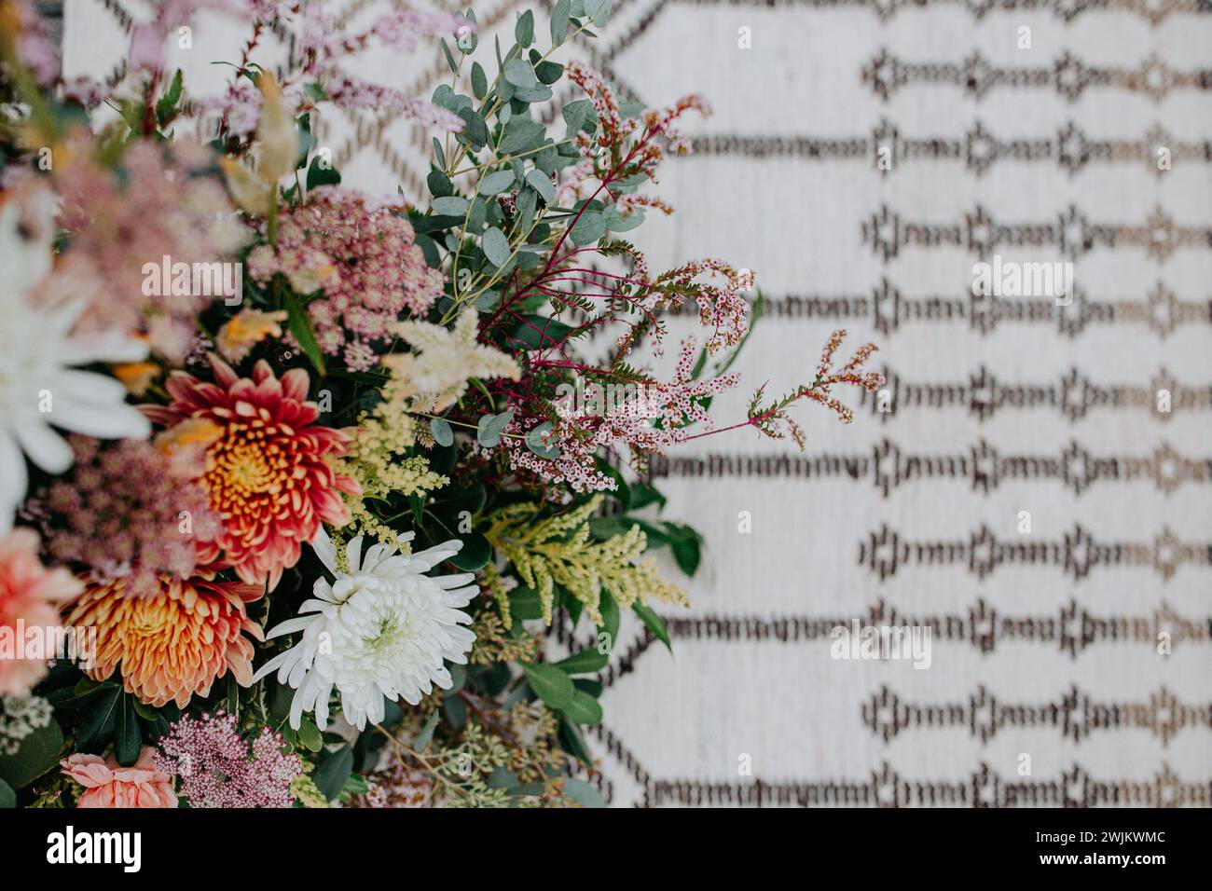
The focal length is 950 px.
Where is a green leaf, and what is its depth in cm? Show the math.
Location: (302, 330)
Opposite edges: (285, 290), (323, 374)
Span in the image = sqrt((323 - 285)^2 + (374 - 290)^2) = 92 px
Real span: about 3.7 cm
Distance from the camera = focal length * real span / span in the image = 950 * 3.7 / 92 = 38.2 cm
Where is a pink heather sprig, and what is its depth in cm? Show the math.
Location: (622, 426)
Opposite edges: (513, 467), (736, 375)
Span in the image = sqrt((736 - 513)^2 + (467 - 375)^2) = 241 px
Real span: about 10.7 cm
Distance from the camera = focal length * real span / span in the image = 950 * 10.7 / 241 = 42.2 cm
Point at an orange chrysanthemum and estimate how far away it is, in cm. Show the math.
Location: (258, 463)
Opposite edges: (213, 354), (297, 560)
Span in the image = sqrt((297 - 213)^2 + (560 - 354)^2) = 222 px
Real span: about 9.0 cm
Distance from the camera = focal length * real span / span in the image = 950 * 9.0 / 222 = 38.5 cm
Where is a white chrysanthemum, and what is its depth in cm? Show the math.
Location: (375, 632)
Opposite edges: (292, 700), (461, 544)
Span in the image = sqrt((461 - 292)^2 + (700 - 544)^2) = 230 px
Real span: about 10.5 cm
Distance from the camera = focal length * real span / span in the image = 950 * 10.5 / 230 = 43.4 cm
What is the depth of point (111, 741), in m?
0.478
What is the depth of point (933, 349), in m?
0.669
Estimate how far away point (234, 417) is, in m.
0.383
